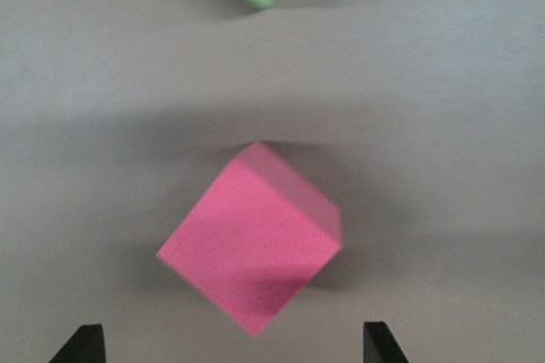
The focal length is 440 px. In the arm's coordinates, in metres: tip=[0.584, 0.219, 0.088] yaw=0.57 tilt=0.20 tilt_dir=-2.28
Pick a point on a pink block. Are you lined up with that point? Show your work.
Pink block: at (263, 230)
Where the gripper would land: (253, 289)
Offset right in the image ≈ 0.005 m
Offset up in the image ≈ 0.028 m
Image right, in the arm's axes = (cos(yaw), sin(yaw)) = (cos(0.57), sin(0.57)) = (0.842, 0.540)
Image up, in the arm's axes = (-sin(yaw), cos(yaw)) = (-0.540, 0.842)
Move = offset right × image right + offset up × image up = 0.005 × (0.842, 0.540) + 0.028 × (-0.540, 0.842) = (-0.011, 0.026) m
New position = tip + move = (0.584, 0.219) + (-0.011, 0.026) = (0.573, 0.245) m
Distance to move = √((-0.011)² + 0.026²) = 0.028 m
Lined up (within 0.02 m)? 0.028 ≥ 0.02, so no
